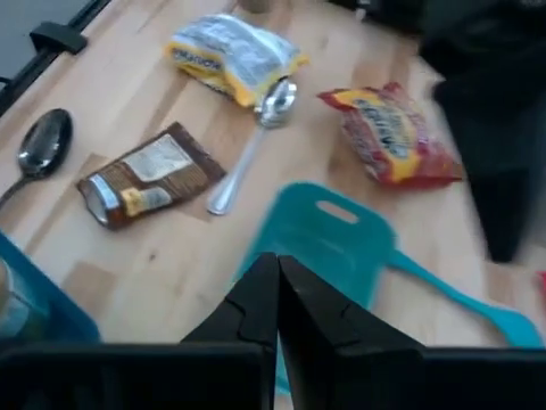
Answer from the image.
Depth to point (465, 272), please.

approx. 37.2 cm

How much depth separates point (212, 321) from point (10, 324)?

approx. 13.5 cm

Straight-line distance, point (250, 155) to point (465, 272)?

approx. 24.0 cm

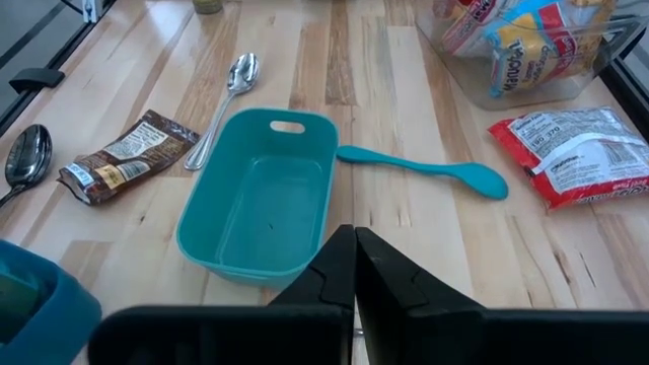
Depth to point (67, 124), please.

approx. 38.1 cm

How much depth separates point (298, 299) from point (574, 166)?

approx. 23.4 cm

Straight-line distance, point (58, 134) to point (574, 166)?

approx. 53.5 cm

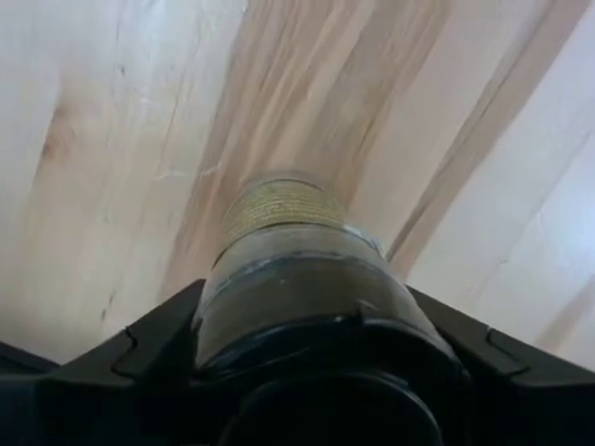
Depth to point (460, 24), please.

approx. 13.9 cm

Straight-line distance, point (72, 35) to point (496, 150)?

approx. 15.4 cm

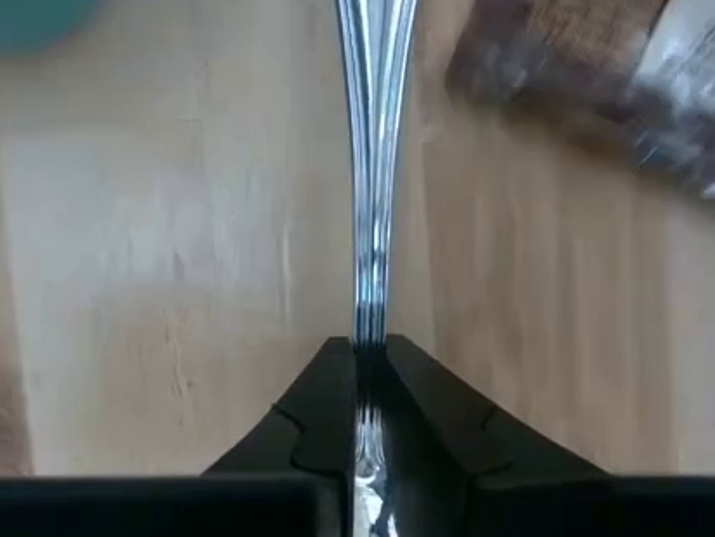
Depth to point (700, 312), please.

approx. 11.5 cm

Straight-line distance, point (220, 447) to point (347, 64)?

approx. 8.1 cm

